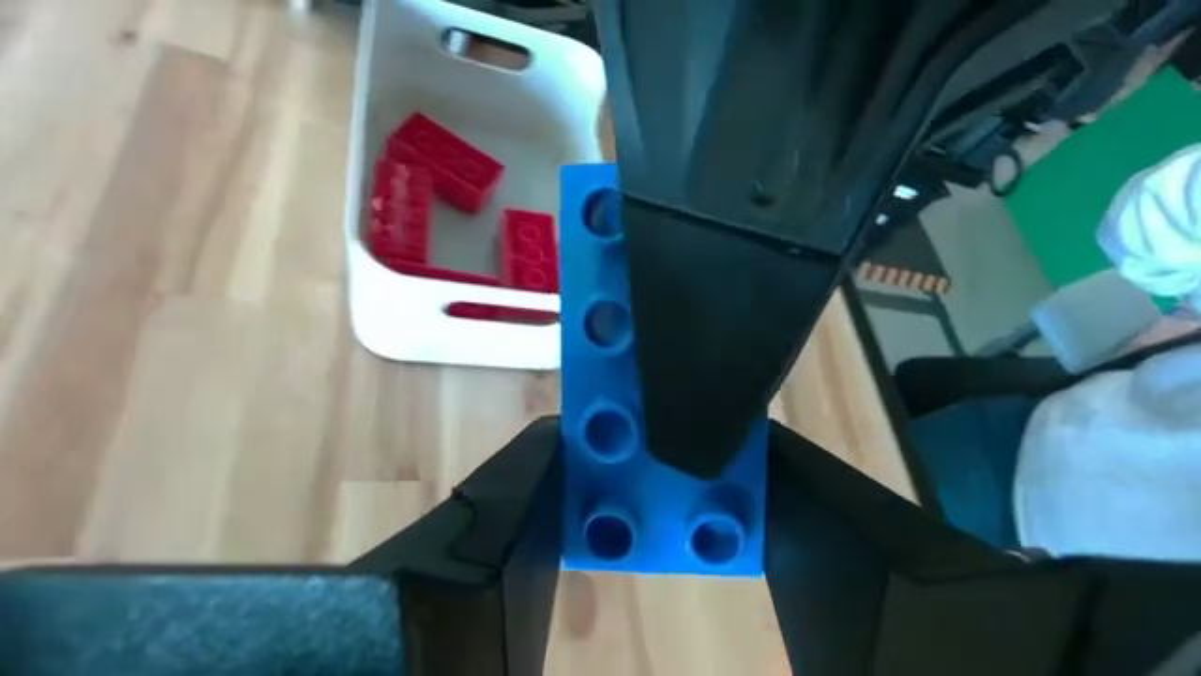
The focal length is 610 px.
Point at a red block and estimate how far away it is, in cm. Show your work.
Pixel: (426, 147)
Opposite edges: (395, 133), (490, 193)
Size in pixels = √((490 − 395)² + (193 − 133)²) = 112 px
Real size ≈ 6.6 cm
Depth = focal length × real size / size in pixels = 610 × 6.6 / 112 = 35.9 cm
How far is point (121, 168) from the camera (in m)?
0.295
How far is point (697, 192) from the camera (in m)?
0.066
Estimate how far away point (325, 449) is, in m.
0.269
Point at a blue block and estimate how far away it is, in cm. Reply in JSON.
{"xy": [652, 519], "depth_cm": 9.4}
